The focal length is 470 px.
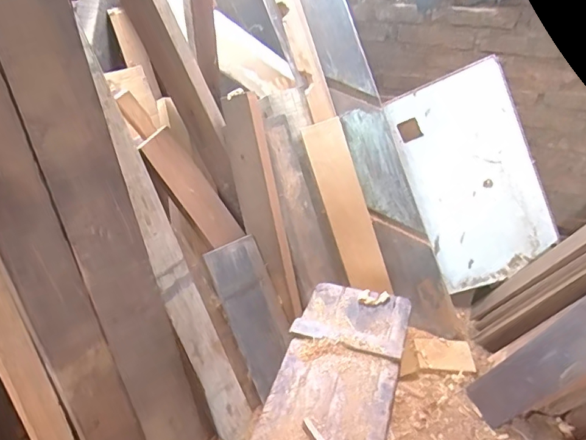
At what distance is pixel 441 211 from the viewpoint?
1515 mm

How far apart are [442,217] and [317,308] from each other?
78.4 centimetres

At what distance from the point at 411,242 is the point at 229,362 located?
62.3 cm

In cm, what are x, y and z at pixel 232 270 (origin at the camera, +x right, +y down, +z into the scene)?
(-15.0, 12.6, 117.1)

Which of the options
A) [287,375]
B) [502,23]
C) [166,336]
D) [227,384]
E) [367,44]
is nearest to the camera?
[287,375]

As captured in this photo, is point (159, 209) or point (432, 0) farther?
point (432, 0)

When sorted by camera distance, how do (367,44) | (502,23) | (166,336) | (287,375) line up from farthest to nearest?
(367,44)
(502,23)
(166,336)
(287,375)

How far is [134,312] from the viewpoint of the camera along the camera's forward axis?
2.993 feet

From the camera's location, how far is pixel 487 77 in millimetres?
1330

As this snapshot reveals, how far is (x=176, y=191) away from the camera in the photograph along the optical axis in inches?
44.92

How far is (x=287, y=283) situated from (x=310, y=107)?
494mm

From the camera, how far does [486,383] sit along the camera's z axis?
1.263m

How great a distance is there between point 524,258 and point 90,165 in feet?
4.242

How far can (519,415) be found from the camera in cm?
126.8

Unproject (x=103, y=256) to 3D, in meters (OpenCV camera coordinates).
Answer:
(-0.341, 0.066, 0.851)

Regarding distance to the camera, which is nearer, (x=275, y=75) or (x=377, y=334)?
(x=377, y=334)

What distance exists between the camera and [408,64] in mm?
1421

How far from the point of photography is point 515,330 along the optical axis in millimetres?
1380

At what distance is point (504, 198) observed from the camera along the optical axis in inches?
56.70

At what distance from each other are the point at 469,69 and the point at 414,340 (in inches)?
31.63

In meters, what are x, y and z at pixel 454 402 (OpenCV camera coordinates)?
(0.444, 0.503, 1.305)

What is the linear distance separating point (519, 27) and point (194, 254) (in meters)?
1.037

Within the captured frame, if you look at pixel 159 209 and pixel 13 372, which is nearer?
pixel 13 372
